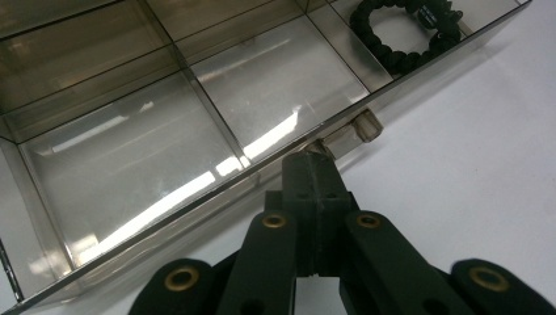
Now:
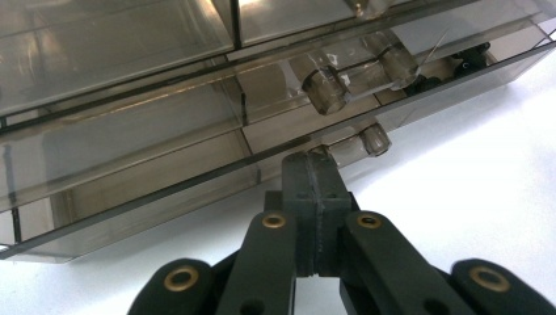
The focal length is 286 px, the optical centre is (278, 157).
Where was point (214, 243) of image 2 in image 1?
[146, 124]
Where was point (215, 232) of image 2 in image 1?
[146, 116]
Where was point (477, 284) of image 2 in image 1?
on the gripper
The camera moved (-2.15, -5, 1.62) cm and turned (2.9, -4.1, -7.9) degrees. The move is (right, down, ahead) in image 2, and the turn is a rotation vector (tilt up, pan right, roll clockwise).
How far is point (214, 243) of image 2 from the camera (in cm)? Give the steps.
In image 1: (146, 124)
Lens distortion: small
Without the rotation = (146, 124) rotated by (-2.9, 4.1, 7.9) degrees = (175, 123)
Shift in y = 123 − 243 = -120 px
Pixels from centre = 123 − 157 = -34 px
Depth = (focal length × move down − pixels from centre × move ahead) ÷ shift = (286 × (-5) − (-34) × 1.62) ÷ (-120) = (-1430 − (-55.08)) ÷ (-120) = -1374.92 ÷ (-120) = 11.5 cm
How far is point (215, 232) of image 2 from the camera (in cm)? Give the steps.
In image 1: (146, 116)
Lens distortion: small
Without the rotation = (146, 116) rotated by (-2.9, 4.1, 7.9) degrees = (176, 116)
Shift in y = 116 − 232 = -116 px
Pixels from centre = 116 − 157 = -41 px
Depth = (focal length × move down − pixels from centre × move ahead) ÷ shift = (286 × (-5) − (-41) × 1.62) ÷ (-116) = (-1430 − (-66.42)) ÷ (-116) = -1363.58 ÷ (-116) = 11.8 cm
